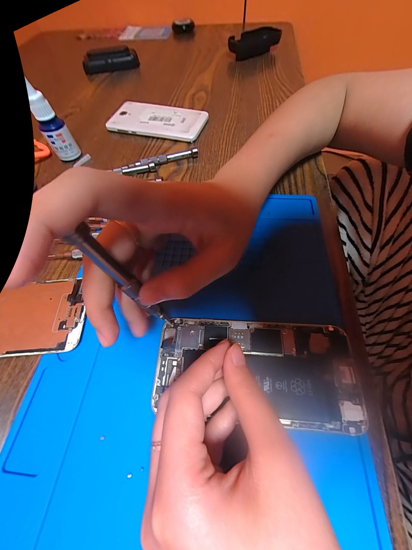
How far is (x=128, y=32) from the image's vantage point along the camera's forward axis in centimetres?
55.6

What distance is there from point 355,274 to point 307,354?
0.715 feet

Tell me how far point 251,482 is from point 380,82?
0.321 metres

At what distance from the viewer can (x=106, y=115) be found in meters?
0.346

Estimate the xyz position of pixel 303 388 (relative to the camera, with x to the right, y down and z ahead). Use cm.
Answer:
(6.5, 7.6, 14.0)

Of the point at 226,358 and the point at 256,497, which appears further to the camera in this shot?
the point at 226,358

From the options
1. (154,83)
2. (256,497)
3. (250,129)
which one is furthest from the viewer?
(154,83)

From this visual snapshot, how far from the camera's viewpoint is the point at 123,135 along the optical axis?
31.7 cm

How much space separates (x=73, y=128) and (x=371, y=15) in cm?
40.4

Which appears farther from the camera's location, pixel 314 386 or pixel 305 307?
pixel 305 307

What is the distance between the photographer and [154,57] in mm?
437

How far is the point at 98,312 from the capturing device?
0.345 feet

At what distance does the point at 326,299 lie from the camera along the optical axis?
0.176 metres

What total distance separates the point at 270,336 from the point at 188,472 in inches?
3.93

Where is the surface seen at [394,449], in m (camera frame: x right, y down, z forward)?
(0.261, 0.240, 0.290)

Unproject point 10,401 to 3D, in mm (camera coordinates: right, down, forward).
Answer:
(-141, 91, 151)

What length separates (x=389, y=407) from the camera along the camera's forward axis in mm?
306

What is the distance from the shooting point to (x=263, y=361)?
149 millimetres

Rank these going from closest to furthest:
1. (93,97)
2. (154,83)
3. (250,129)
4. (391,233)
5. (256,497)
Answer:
(256,497), (391,233), (250,129), (93,97), (154,83)

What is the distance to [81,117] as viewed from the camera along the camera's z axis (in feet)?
1.137

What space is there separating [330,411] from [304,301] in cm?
7.8

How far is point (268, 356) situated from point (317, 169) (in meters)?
0.232

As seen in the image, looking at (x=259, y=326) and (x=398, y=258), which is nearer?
(x=259, y=326)
